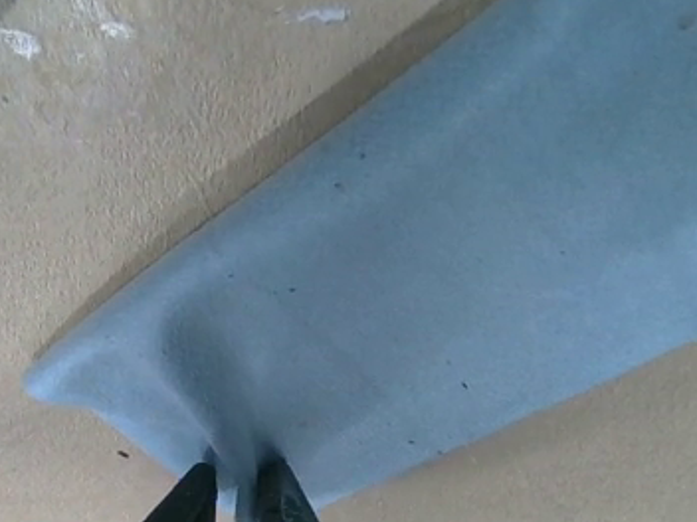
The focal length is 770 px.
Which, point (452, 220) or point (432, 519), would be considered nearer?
point (452, 220)

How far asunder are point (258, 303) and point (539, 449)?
0.06 m

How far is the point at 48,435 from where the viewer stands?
0.14 m

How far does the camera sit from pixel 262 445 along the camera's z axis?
134 mm

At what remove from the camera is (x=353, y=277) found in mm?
113

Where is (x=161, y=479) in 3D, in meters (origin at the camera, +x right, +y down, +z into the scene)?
(-0.037, 0.043, 0.147)

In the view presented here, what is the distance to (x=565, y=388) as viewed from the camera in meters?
0.13

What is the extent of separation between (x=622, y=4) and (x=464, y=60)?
18mm

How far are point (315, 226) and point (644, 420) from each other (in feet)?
0.24

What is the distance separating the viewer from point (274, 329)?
0.12 meters

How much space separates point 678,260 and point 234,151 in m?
0.07

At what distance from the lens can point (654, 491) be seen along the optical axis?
150mm

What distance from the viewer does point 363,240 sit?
0.11 meters

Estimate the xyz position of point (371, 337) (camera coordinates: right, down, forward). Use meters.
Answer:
(0.003, 0.012, 0.122)

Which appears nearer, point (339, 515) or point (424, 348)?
point (424, 348)

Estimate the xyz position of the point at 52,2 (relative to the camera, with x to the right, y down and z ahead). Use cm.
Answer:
(-3.6, -3.1, 9.4)

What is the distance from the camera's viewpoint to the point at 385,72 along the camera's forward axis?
0.10 m

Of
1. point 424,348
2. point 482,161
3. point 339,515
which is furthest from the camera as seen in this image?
point 339,515

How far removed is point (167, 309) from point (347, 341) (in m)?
0.03

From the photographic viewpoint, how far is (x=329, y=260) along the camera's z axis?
0.11 metres

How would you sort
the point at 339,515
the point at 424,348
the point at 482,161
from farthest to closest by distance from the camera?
the point at 339,515
the point at 424,348
the point at 482,161

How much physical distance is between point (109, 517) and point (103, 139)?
0.09 m

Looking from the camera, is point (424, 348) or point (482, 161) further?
point (424, 348)
